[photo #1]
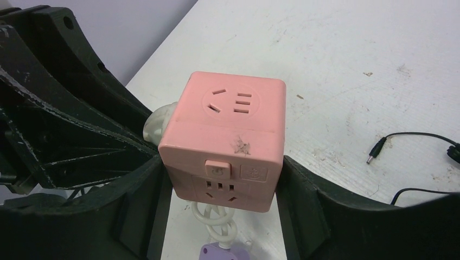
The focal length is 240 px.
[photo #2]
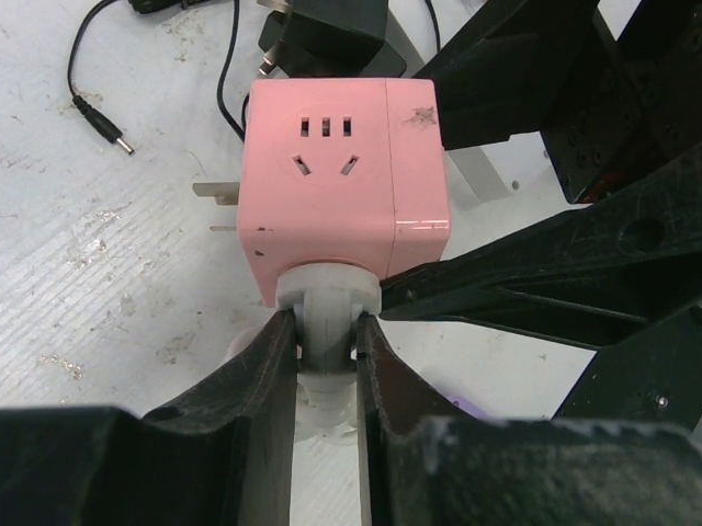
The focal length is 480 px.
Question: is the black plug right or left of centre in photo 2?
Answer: left

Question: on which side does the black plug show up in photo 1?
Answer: right

